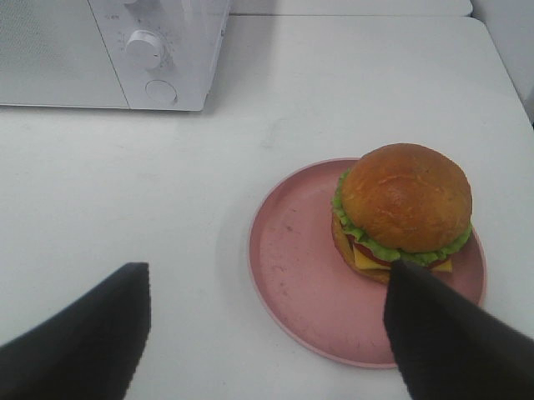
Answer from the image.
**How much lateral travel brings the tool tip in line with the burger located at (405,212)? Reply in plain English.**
Something like 112 mm right.

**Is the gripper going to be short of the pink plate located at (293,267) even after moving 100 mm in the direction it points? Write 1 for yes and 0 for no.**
1

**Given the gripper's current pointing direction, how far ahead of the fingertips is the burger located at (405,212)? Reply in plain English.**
193 mm or so.

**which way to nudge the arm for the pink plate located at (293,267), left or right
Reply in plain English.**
right

